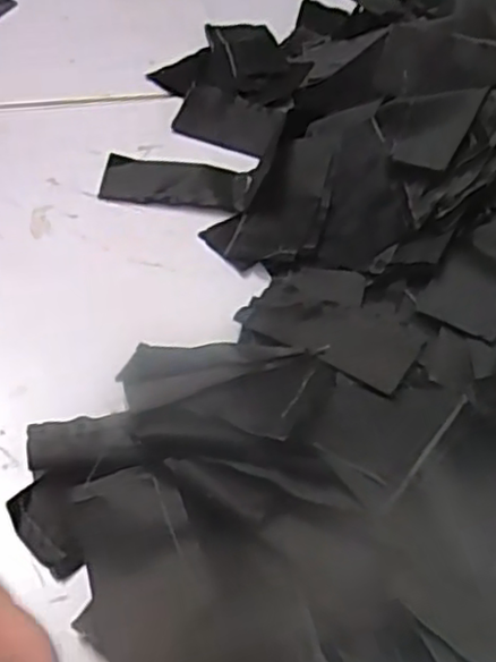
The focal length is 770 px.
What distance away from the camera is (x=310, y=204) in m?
0.569

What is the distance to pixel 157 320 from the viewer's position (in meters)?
0.520

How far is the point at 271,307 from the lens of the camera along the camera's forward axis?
0.527 meters

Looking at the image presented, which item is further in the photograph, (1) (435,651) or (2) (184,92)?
(2) (184,92)

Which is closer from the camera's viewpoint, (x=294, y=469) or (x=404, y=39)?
(x=294, y=469)

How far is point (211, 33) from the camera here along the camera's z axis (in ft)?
2.564

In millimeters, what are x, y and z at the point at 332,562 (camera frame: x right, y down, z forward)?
(41, 114, 384)

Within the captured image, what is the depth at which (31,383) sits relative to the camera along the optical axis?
1.570ft

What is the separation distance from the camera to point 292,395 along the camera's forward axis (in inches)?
16.54

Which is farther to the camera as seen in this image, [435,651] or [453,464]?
[453,464]

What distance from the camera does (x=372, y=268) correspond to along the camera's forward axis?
52.9 cm

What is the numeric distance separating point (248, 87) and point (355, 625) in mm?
495

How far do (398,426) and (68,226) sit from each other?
0.290 meters

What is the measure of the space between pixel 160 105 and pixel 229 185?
0.132m

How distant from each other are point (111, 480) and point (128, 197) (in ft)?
0.871

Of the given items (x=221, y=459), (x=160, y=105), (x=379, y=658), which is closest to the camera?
(x=379, y=658)

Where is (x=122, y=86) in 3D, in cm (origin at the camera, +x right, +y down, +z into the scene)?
(-11.8, -23.0, 70.8)

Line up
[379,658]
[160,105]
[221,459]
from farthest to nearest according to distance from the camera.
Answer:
[160,105], [221,459], [379,658]

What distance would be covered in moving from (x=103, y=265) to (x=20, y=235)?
0.226 feet

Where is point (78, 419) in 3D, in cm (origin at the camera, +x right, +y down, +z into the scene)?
(-10.2, 5.3, 46.2)

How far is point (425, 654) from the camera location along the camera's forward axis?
0.373 meters

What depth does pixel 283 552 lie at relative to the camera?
381mm

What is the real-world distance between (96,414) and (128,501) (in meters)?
0.075
